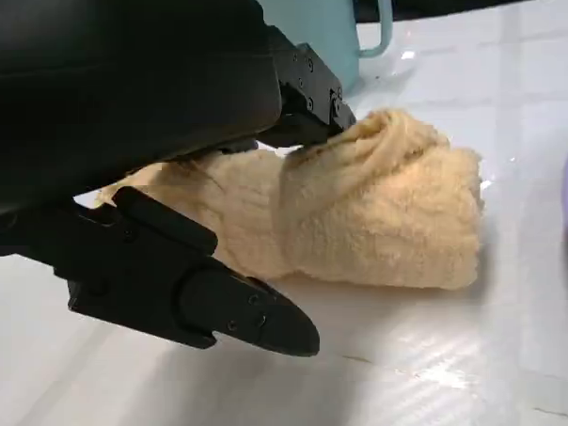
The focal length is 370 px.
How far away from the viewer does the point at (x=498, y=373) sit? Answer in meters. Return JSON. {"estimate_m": 0.12}
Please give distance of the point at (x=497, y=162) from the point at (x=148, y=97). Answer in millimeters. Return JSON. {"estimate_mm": 190}
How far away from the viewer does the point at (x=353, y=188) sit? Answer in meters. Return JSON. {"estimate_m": 0.13}
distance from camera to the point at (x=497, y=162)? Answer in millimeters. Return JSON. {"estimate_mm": 195}
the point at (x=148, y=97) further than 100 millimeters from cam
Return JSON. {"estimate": false}
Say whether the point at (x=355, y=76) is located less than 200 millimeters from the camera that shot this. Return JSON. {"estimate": false}
